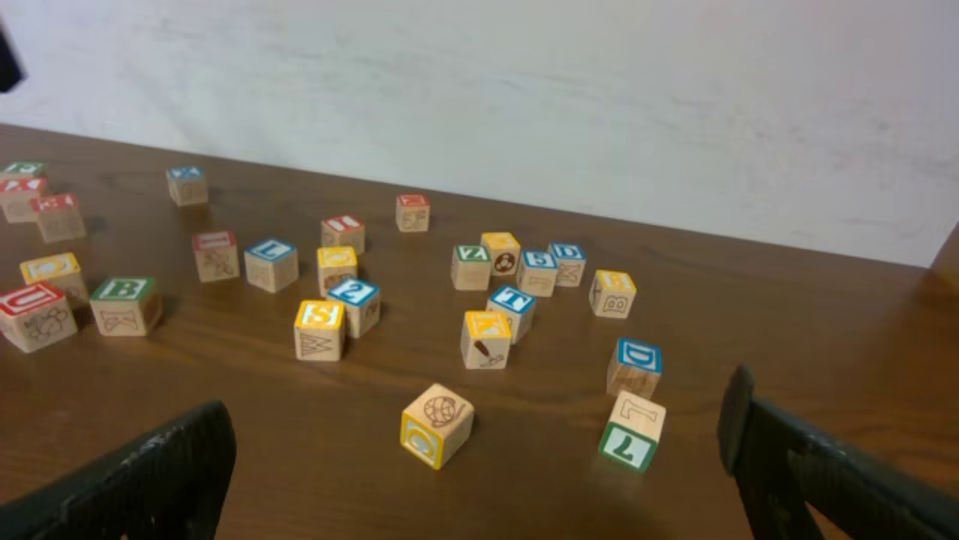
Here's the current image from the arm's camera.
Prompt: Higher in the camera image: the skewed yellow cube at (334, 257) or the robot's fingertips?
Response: The skewed yellow cube at (334, 257)

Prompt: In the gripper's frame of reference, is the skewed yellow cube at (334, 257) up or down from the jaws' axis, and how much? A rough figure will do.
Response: Down 0.09 meters

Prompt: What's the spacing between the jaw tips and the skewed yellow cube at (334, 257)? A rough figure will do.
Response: Around 0.32 meters

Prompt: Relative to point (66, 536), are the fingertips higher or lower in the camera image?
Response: Higher

